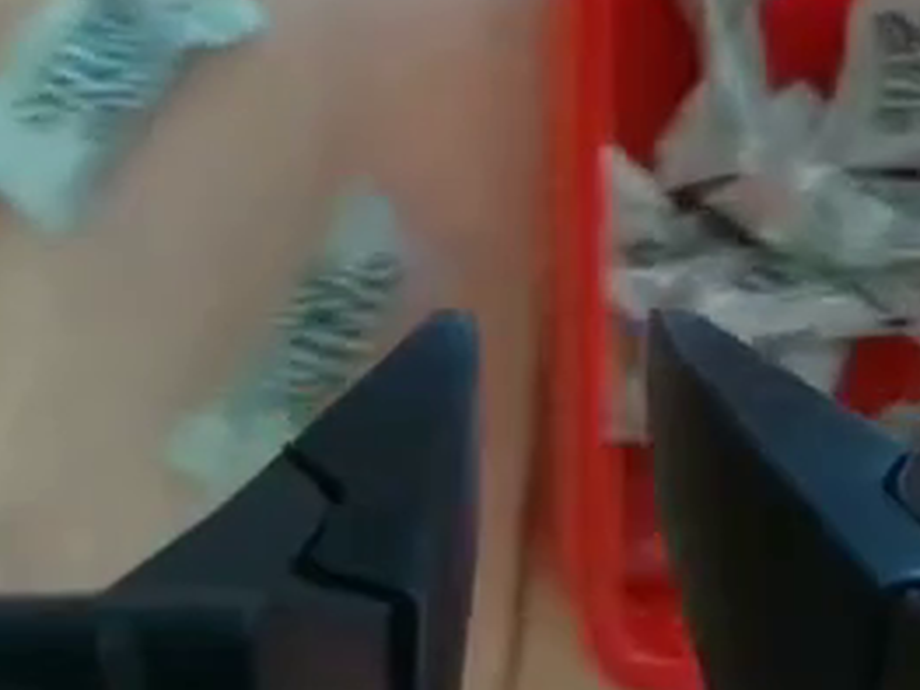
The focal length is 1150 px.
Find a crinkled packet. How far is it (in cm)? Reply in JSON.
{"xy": [225, 443], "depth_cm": 17.3}
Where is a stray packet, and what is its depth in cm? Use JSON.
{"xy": [40, 131], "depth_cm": 18.3}
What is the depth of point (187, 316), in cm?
18.4
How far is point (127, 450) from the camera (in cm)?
17.5
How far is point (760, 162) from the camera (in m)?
0.20
